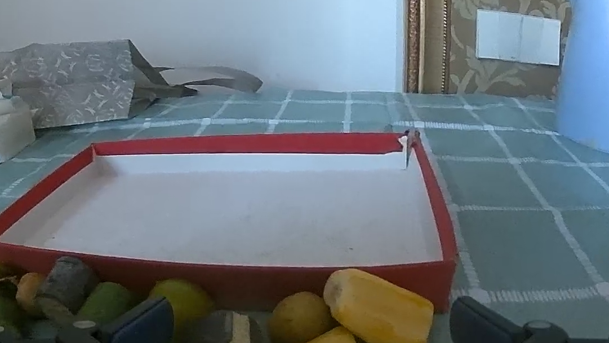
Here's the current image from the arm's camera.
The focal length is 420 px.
<question>If the yellow fruit chunk at 387,316 and the green fruit chunk at 190,303 were both pushed rightward across the camera's view, which of the green fruit chunk at 190,303 or the yellow fruit chunk at 387,316 would be in the lead?</question>
<answer>the yellow fruit chunk</answer>
<question>Two claims: the green fruit chunk at 190,303 is to the left of the yellow fruit chunk at 387,316, or the green fruit chunk at 190,303 is to the right of the yellow fruit chunk at 387,316, from the camera's view. Which direction appears in the false claim: left or right?</question>
<answer>right</answer>
